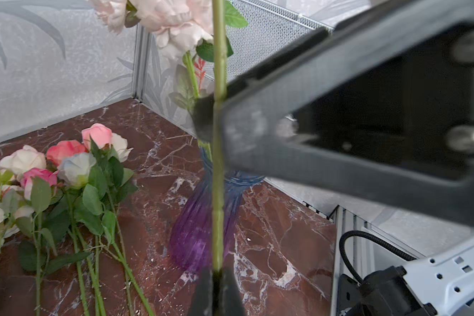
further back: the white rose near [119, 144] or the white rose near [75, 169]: the white rose near [119, 144]
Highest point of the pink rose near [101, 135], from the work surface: 0.103 meters
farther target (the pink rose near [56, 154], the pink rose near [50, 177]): the pink rose near [56, 154]
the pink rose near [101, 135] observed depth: 0.465 meters
